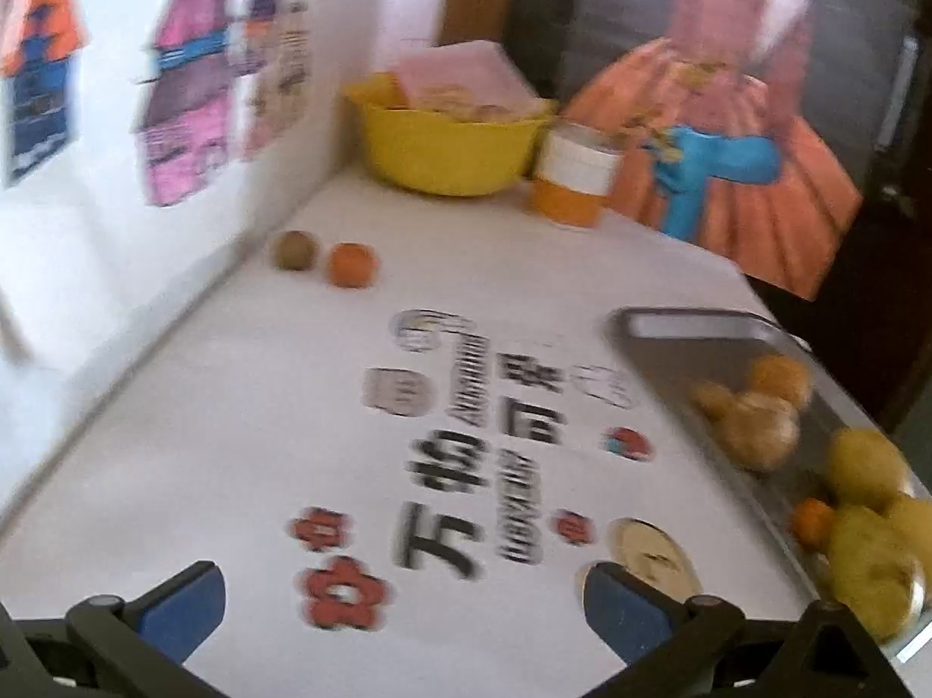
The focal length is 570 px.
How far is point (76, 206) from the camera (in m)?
0.18
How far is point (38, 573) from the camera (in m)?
0.17
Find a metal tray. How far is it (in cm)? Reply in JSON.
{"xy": [676, 347], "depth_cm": 39.0}
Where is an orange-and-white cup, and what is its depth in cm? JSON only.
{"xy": [579, 159], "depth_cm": 49.1}
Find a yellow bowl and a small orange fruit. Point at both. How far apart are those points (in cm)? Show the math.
Yellow bowl: pixel (414, 148), depth ≈ 48.1 cm
Small orange fruit: pixel (351, 261), depth ≈ 35.7 cm
Offset in the image plane ≈ 15.9 cm
Depth offset = 48.1 − 35.7 = 12.4 cm
Total distance = √(offset in the image plane² + depth offset²) = √(15.9² + 12.4²) = 20.2 cm
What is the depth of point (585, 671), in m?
0.19
